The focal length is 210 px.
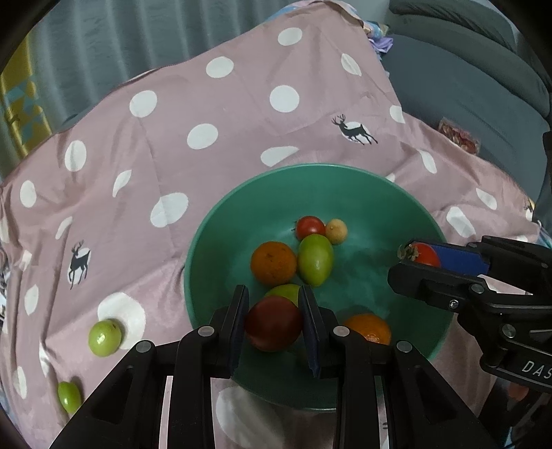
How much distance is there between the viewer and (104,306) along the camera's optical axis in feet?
0.571

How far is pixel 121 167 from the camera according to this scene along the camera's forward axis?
1.193 ft

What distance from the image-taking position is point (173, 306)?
18.9 centimetres

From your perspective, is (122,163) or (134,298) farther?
(122,163)

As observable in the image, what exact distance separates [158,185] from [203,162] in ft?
0.308

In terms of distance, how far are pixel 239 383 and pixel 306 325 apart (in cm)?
5.0

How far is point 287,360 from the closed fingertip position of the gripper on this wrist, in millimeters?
66

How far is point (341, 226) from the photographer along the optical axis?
218 mm

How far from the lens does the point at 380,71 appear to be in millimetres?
382

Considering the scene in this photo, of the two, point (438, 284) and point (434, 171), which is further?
point (434, 171)

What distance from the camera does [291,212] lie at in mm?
230

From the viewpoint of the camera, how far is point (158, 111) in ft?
1.204

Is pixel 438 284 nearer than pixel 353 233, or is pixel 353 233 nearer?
pixel 438 284

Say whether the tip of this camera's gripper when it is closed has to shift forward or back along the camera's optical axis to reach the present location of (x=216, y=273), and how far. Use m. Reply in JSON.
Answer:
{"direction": "forward", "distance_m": 0.048}

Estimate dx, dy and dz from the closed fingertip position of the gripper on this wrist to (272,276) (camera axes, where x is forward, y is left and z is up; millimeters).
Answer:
(55, 1, -1)

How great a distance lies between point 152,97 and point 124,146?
13.1 centimetres

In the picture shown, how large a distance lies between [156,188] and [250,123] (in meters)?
0.241

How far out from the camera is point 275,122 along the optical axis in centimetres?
41.6

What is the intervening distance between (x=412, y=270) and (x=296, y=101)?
0.457 m

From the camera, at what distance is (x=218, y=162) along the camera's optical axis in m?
0.354

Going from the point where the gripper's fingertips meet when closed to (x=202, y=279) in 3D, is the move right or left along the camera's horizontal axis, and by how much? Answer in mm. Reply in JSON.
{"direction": "left", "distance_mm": 54}

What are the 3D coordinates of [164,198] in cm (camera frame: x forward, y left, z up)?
(31.1, 18.0, 6.1)

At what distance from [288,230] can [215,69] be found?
0.442 m

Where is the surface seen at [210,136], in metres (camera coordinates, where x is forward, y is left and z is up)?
(0.397, 0.132, 0.207)

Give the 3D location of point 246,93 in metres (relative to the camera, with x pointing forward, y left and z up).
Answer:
(0.403, 0.064, 0.323)

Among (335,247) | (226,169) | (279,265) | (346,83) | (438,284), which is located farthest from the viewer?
(346,83)

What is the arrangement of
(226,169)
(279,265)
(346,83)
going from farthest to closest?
(346,83) → (226,169) → (279,265)
